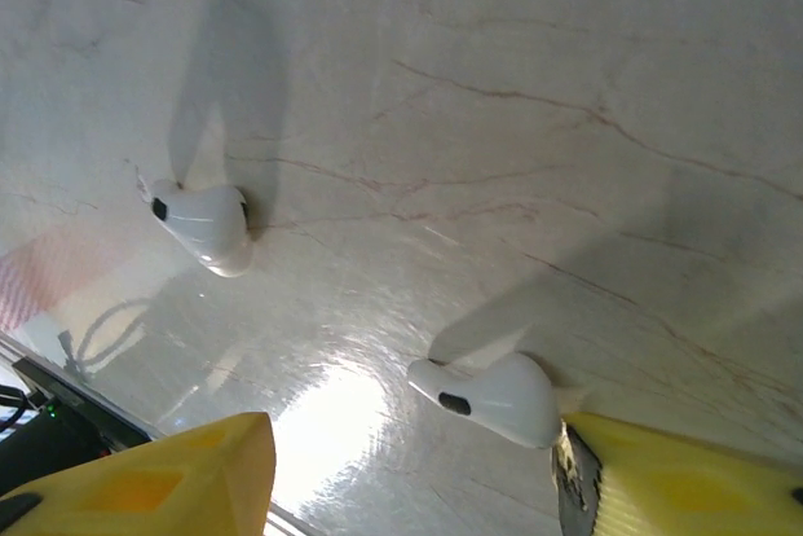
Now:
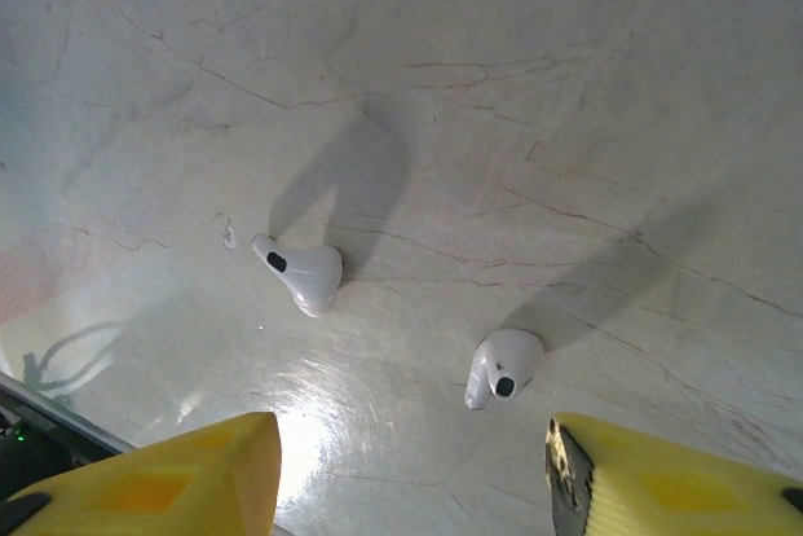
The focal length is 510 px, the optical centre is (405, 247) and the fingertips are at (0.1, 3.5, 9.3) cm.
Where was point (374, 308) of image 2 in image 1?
[297, 262]
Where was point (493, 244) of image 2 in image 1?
[406, 157]
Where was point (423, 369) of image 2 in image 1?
[366, 335]
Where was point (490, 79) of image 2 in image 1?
out of view
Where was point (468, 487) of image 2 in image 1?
[446, 478]
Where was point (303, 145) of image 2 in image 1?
[171, 51]
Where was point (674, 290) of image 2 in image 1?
[668, 201]
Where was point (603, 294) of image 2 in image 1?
[563, 217]
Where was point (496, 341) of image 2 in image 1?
[441, 298]
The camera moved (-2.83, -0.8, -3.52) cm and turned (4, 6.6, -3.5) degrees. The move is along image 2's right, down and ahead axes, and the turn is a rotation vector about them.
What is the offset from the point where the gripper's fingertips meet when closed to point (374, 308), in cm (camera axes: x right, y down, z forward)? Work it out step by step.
Same point in image 1: (297, 262)
Lens distortion: small
Corrected for the turn = (297, 262) rotated by (-4, -6.6, 3.5) degrees = (231, 290)
Shift in x = 231 - 374 = -143 px
Pixels from centre = 231 - 405 = -174 px
Depth = (focal length × move right - pixels from centre × move ahead) / shift = (510 × (-2.83) - (-174) × (-3.52)) / (-143) = (-1443.3 - 612.48) / (-143) = -2055.78 / (-143) = 14.4 cm
Right of the camera = (x - centre x) × depth / focal length = (374 - 405) × 14.4 / 510 = -0.9 cm
Down from the camera = (y - centre y) × depth / focal length = (308 - 247) × 14.4 / 510 = 1.7 cm
From the fingertips = (right, down, depth) - fingertips = (-0.9, 1.7, 14.4) - (0.1, 3.5, 9.3) = (-1.0, -1.8, 5.1) cm
Would the fingertips close on that exact spot? no
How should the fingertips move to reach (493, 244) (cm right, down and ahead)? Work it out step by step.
Same point in image 1: (406, 157)
Lens distortion: small
Corrected for the turn = (406, 157) rotated by (-4, -6.6, 3.5) degrees = (352, 191)
Shift in x = 352 - 493 = -141 px
Pixels from centre = 352 - 405 = -53 px
Depth = (focal length × move right - pixels from centre × move ahead) / shift = (510 × (-2.83) - (-53) × (-3.52)) / (-141) = (-1443.3 - 186.56) / (-141) = -1629.86 / (-141) = 11.6 cm
Right of the camera = (x - centre x) × depth / focal length = (493 - 405) × 11.6 / 510 = 2.0 cm
Down from the camera = (y - centre y) × depth / focal length = (244 - 247) × 11.6 / 510 = -0.1 cm
From the fingertips = (right, down, depth) - fingertips = (2.0, -0.1, 11.6) - (0.1, 3.5, 9.3) = (1.9, -3.6, 2.3) cm
Would the fingertips close on that exact spot? no
